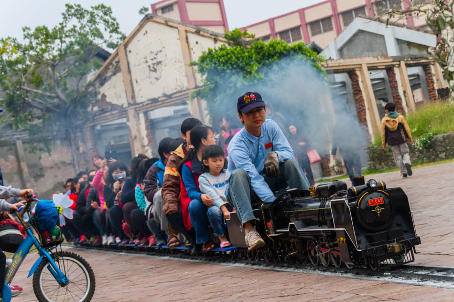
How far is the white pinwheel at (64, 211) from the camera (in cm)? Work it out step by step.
Endpoints: (55, 193), (64, 225)
Real span: about 34.1 cm
Span in the image = sqrt((64 - 55)^2 + (225 - 193)^2) = 33 px
Focal length: about 560 px
Distance from the camera = focal length * real span / span in the image = 560 * 34.1 / 33 = 578.7 cm
